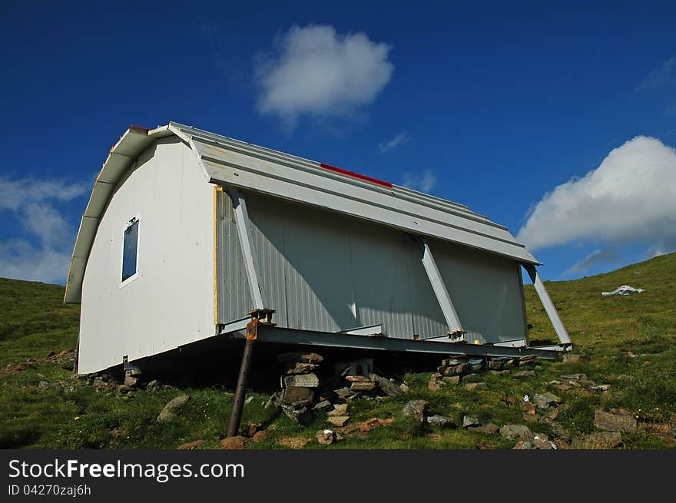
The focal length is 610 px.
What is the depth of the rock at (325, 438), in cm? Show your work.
Opposite edges: (315, 437), (336, 437)
True size ≈ 35.1 cm
Apparent size = 336 − 315 = 21 px
Distance = focal length × true size ÷ apparent size = 610 × 35.1 ÷ 21 = 1019.6 cm
